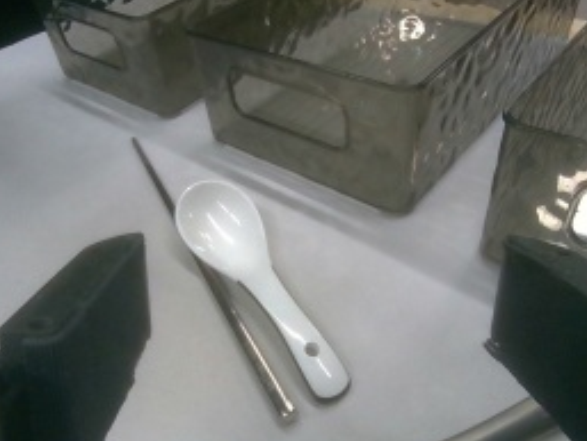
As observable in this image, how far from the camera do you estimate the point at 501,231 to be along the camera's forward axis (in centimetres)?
22.5

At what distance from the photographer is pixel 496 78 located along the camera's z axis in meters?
0.295

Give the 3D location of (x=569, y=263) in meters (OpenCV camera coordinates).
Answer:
(0.047, 0.007, 0.086)

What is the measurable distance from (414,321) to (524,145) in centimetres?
8.6

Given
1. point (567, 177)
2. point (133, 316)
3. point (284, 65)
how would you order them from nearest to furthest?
point (133, 316) → point (567, 177) → point (284, 65)

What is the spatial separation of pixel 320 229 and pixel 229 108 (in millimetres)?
100

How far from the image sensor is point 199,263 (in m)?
0.256

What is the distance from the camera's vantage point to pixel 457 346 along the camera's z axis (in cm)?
21.0

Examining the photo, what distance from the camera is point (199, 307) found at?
0.772 feet

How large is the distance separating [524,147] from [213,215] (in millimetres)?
158

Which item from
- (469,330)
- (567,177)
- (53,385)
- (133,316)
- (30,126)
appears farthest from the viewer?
(30,126)

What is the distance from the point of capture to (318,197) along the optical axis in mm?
288

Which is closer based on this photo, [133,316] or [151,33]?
[133,316]

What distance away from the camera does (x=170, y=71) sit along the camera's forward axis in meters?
0.350

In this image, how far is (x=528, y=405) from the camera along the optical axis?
18.1cm

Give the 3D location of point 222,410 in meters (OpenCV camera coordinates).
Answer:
(-0.028, 0.076, 0.196)

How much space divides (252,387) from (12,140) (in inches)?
11.24

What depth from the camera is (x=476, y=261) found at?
0.242 m

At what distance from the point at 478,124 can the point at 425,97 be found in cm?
8.9

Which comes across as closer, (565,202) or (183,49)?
(565,202)

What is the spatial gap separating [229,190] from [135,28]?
0.138m

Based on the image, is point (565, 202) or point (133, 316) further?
point (565, 202)

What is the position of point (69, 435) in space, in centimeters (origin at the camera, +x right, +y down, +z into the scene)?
(-3.1, 3.0, 6.7)
